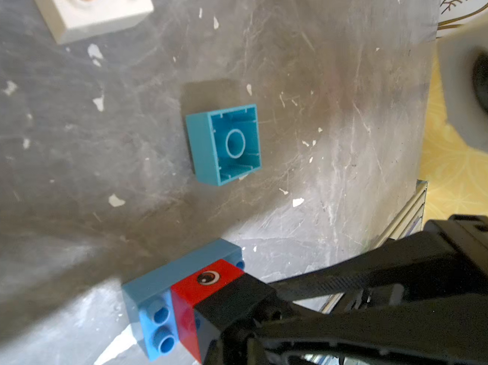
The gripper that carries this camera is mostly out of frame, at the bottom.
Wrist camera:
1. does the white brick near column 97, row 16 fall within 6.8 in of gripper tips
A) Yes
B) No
A) Yes
